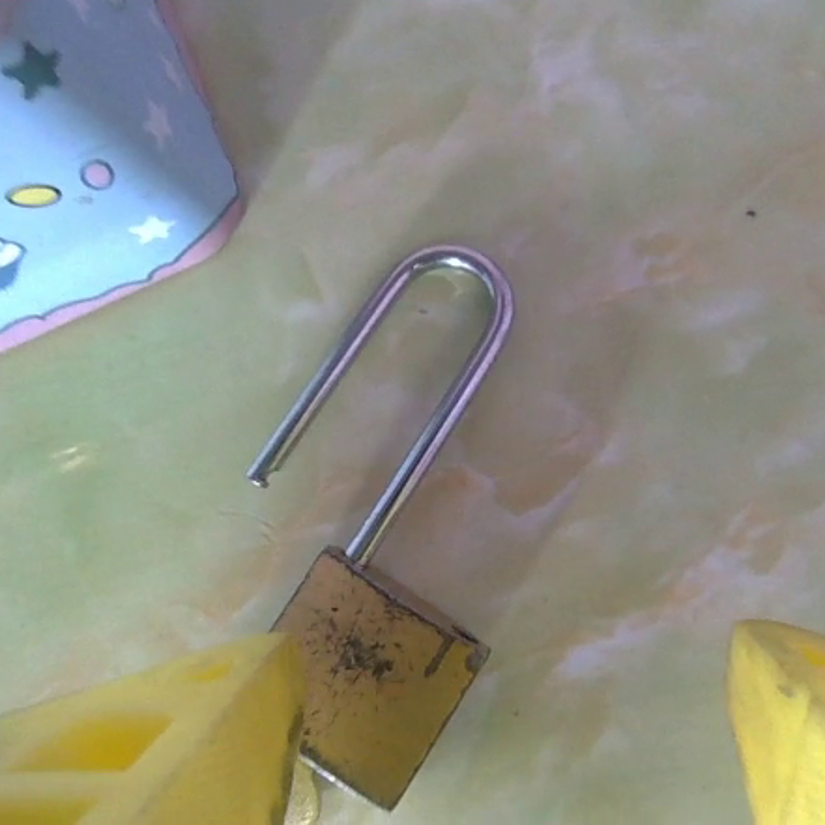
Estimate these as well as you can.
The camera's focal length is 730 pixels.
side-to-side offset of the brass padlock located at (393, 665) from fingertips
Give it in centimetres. 1.8 to the left
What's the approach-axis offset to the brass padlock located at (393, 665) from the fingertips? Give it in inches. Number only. 0.5
